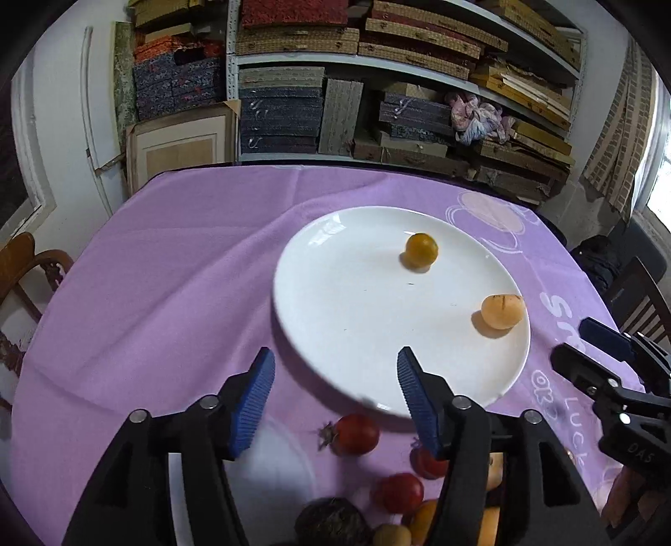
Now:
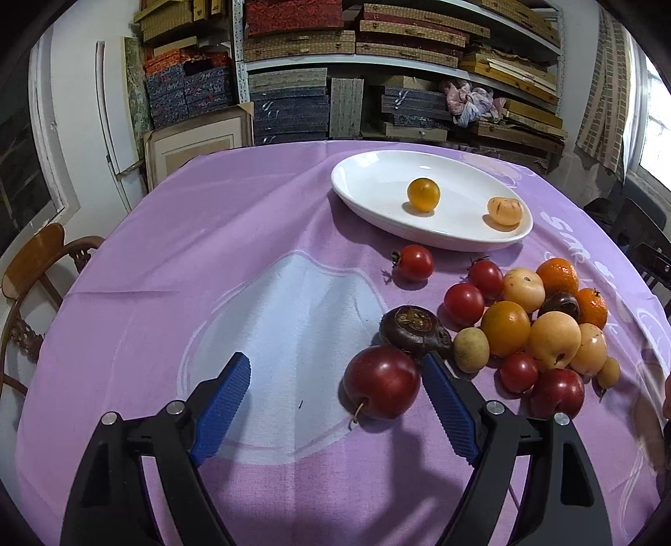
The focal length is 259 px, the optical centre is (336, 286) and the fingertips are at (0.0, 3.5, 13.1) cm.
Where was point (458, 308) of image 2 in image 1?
[392, 500]
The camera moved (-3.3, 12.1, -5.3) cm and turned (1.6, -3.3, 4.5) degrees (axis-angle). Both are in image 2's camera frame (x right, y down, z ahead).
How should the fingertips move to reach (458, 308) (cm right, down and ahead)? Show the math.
Match in image 1: (392, 500)
Lens distortion: too large to triangulate
Depth ≈ 16.6 cm
Right of the camera ≈ 8.5 cm
Down from the camera ≈ 1.6 cm
Offset = (right, down, depth) - fingertips = (8.5, 1.6, 16.6) - (0.0, 3.5, 13.1) = (8.5, -1.9, 3.5) cm
Between the fingers? no
